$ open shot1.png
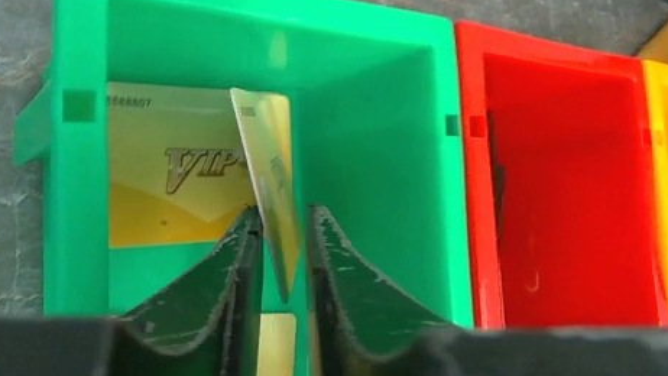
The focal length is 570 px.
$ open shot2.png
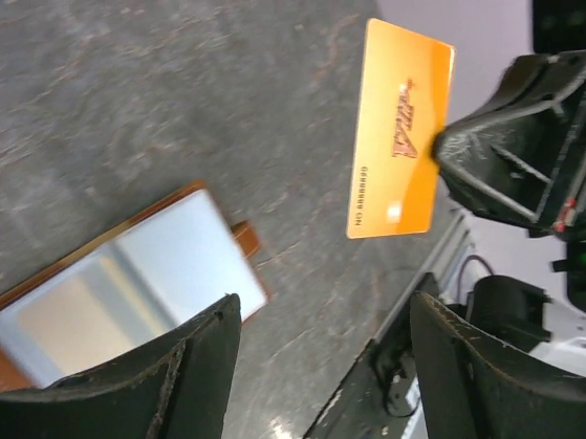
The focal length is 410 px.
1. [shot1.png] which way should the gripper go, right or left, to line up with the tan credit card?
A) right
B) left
B)
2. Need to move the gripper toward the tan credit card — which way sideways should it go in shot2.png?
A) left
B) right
B)
